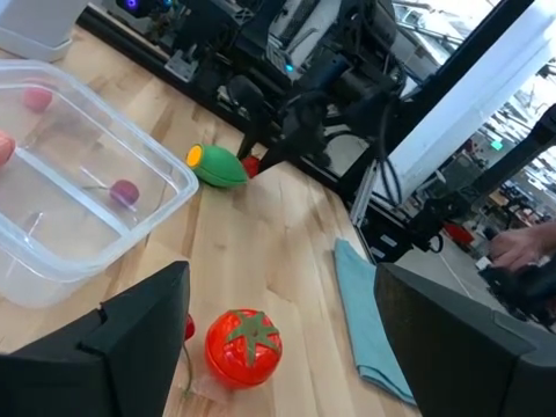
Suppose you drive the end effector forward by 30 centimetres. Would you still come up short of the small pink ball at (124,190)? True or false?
false
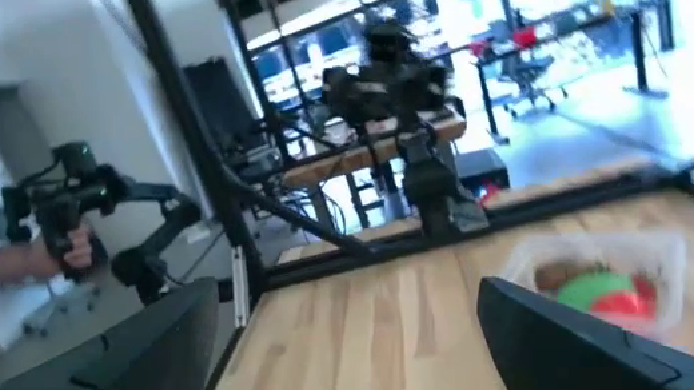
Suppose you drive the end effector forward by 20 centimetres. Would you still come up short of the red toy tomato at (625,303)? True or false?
true
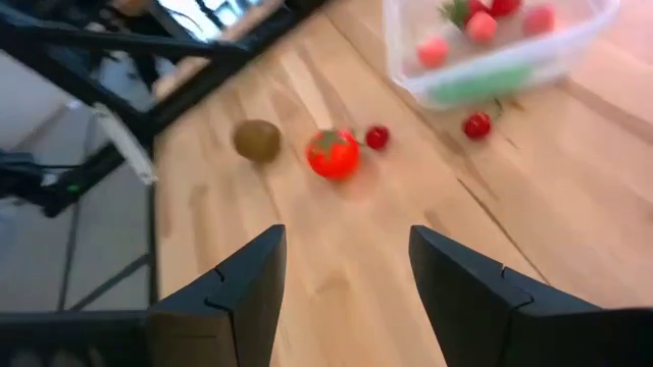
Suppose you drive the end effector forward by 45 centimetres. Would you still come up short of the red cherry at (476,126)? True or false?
false
